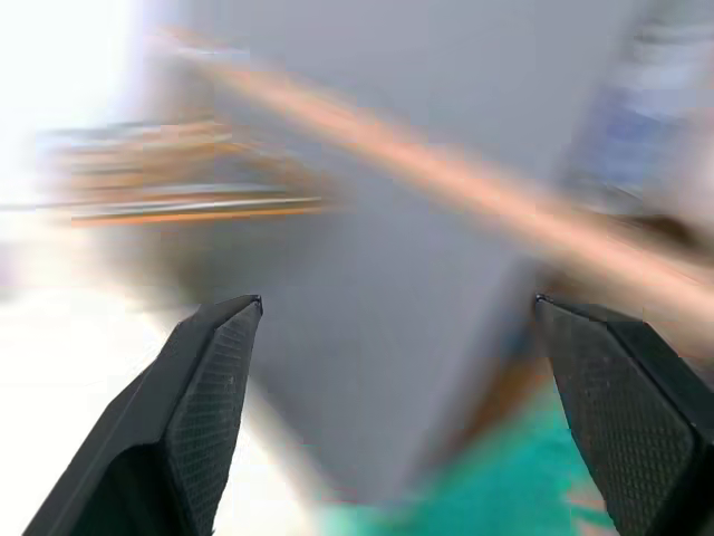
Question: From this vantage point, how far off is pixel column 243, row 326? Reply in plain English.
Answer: Depth: 9.3 cm.

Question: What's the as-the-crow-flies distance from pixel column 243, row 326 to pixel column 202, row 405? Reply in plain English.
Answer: Close to 2.6 cm.

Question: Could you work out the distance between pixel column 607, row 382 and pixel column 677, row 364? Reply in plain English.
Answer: Just about 1.1 cm.

